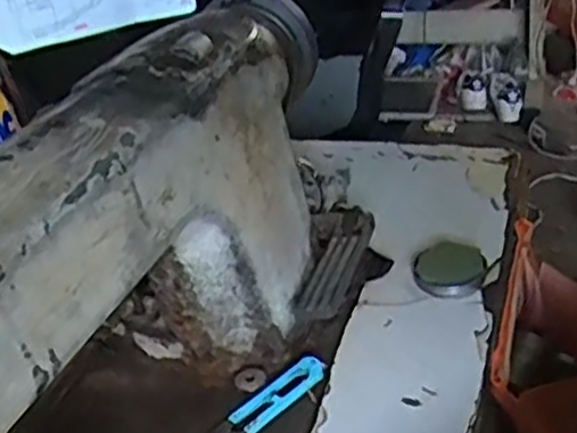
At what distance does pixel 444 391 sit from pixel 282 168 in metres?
0.181

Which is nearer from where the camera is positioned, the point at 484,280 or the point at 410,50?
the point at 484,280

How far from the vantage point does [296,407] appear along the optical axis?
517 millimetres

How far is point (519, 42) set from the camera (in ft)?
8.747

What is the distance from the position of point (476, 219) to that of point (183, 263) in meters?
0.296

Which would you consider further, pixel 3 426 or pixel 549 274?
pixel 549 274

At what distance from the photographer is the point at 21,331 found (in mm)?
312

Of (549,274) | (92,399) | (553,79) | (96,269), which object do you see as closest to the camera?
(96,269)

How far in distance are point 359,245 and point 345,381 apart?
0.108 metres

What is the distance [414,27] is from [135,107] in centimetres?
236.4

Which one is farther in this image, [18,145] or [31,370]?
[18,145]

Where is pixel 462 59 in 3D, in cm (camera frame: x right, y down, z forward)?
(58.7, -52.8, 268.0)

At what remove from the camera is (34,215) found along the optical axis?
1.060 ft

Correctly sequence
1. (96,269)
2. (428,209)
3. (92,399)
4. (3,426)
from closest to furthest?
(3,426) < (96,269) < (92,399) < (428,209)

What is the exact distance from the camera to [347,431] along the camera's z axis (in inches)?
18.83

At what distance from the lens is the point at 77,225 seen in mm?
340

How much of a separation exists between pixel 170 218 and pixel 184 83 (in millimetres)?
75

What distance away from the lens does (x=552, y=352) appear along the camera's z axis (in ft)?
2.085

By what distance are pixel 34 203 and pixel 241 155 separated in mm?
175

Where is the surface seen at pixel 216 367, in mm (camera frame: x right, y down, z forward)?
(-48, 100, 542)

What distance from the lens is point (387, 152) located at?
0.772 meters

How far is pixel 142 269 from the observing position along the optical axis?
0.386 meters

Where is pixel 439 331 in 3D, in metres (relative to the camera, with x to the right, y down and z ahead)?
(0.103, 0.078, 0.545)
